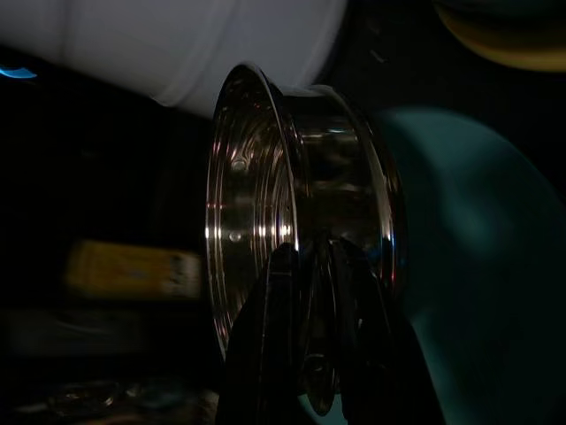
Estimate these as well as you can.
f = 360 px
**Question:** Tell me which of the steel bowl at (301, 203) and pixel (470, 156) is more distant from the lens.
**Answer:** pixel (470, 156)

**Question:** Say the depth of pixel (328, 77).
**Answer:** 0.344 meters

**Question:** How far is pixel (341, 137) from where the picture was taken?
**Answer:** 0.124 meters

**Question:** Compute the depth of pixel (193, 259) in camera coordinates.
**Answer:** 0.475 meters

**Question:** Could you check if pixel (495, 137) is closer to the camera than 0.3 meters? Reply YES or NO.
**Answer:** YES

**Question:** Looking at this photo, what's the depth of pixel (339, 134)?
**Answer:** 0.124 meters

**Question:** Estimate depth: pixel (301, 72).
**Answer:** 0.339 meters

